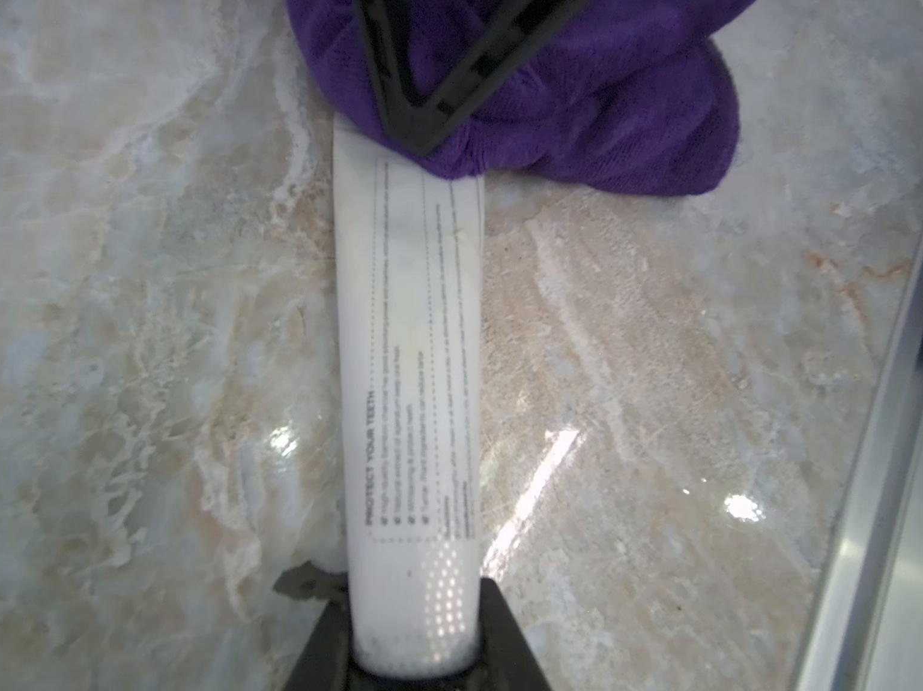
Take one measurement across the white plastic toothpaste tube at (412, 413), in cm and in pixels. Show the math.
Real size ≈ 12.1 cm
Endpoints: (407, 160), (418, 678)
Apparent size = √((418 − 407)² + (678 − 160)²) = 518 px
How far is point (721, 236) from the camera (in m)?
0.15
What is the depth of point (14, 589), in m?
0.09
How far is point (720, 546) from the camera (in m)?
0.12
